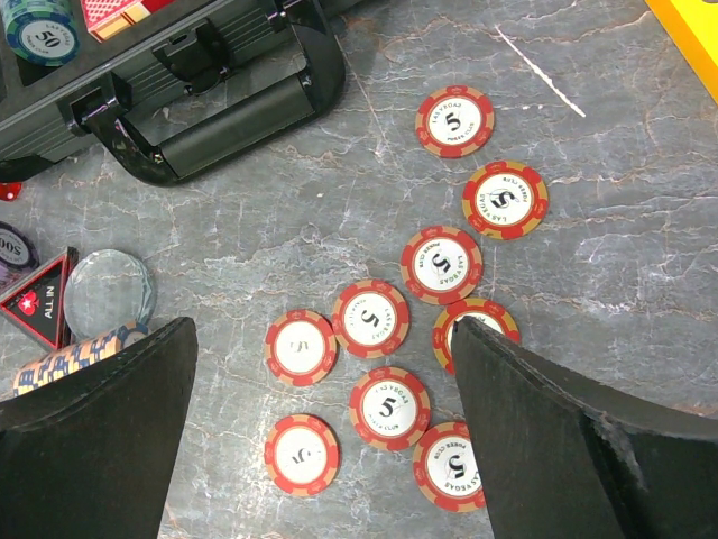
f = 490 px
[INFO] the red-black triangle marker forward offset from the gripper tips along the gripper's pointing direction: 0.096 m
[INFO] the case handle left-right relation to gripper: left
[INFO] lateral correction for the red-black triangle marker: left by 0.186 m
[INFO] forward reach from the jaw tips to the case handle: 0.153 m
